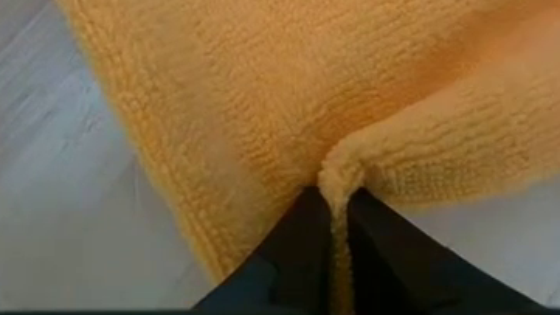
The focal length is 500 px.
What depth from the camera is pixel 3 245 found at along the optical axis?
11.6cm

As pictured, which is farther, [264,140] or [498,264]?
[498,264]

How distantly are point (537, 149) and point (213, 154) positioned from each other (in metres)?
0.07

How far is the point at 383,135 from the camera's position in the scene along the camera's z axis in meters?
0.11

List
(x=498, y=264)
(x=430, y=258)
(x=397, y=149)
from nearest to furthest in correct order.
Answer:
(x=430, y=258) → (x=397, y=149) → (x=498, y=264)

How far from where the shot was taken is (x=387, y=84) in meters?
0.12

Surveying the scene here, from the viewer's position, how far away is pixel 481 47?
121 mm

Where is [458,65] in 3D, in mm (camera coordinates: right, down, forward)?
(44, -22, 121)

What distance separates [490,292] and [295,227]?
0.03 m

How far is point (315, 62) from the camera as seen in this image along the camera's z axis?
117 mm

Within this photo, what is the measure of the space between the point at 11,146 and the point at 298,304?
3.46 inches

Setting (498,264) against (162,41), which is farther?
(498,264)

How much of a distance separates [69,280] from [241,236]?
4.2cm

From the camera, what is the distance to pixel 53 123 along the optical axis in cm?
11.8

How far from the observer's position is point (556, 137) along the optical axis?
11.5cm

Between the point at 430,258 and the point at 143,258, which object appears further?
the point at 143,258

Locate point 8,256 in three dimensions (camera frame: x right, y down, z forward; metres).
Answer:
(-0.062, 0.022, 0.116)

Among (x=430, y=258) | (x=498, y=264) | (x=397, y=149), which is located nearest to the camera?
(x=430, y=258)

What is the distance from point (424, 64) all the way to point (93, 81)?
79mm

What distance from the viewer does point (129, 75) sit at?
0.11 m

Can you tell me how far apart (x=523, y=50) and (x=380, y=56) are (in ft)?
0.11

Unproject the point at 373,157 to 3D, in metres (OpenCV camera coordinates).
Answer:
(0.020, 0.000, 0.109)

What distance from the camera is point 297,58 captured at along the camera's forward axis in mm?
117
